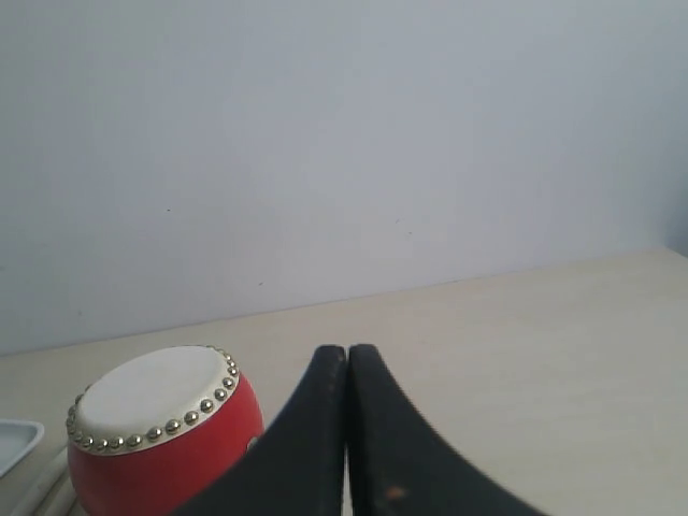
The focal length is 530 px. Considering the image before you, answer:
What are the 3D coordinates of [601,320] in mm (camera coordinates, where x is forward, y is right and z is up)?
(557, 270, -86)

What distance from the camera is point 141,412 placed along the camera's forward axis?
0.354 metres

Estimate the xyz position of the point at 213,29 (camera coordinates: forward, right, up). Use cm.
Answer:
(57.4, -13.9, 22.4)

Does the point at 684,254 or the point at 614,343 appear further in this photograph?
the point at 684,254

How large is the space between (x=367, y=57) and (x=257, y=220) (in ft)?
0.766

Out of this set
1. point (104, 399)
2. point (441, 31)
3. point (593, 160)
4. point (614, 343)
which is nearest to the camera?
point (104, 399)

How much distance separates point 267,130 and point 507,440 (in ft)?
1.339

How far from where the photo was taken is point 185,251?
67.1 centimetres

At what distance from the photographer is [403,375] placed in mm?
521

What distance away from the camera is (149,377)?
39.4 cm

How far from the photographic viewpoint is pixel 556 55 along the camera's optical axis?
0.593 meters

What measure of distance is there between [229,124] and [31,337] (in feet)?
1.313

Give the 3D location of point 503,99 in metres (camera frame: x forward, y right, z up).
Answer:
(0.610, 0.185, 0.159)

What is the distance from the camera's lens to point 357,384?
0.317 feet

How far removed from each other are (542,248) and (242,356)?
39.8 cm

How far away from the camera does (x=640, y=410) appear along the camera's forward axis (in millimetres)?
426

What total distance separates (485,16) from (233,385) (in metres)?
0.459

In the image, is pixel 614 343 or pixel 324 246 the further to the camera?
pixel 324 246

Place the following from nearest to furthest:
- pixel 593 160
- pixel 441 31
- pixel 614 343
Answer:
pixel 614 343, pixel 441 31, pixel 593 160

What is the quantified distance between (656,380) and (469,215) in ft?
0.910

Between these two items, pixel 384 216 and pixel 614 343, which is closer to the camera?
pixel 614 343

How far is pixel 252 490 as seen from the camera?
0.065 meters

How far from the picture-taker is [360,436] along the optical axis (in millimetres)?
87
